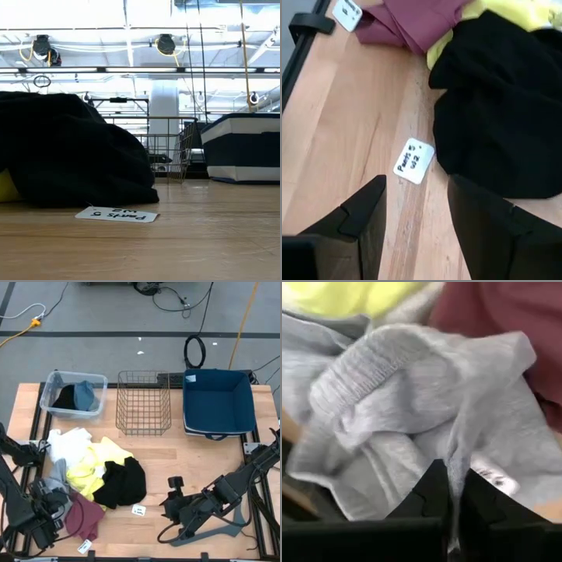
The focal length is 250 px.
For this image, determine the depth of the white tag located at (x=414, y=161). Answer in a sentence.
Answer: The depth is 29.5 cm.
How much distance separates the camera from the black cloth located at (x=523, y=109)? Tell me briefly.
Answer: Roughly 24.1 cm from the viewpoint.
distance from camera to point (x=500, y=183)? Answer in a sentence.
Answer: Point (x=500, y=183) sits about 26.8 cm away.
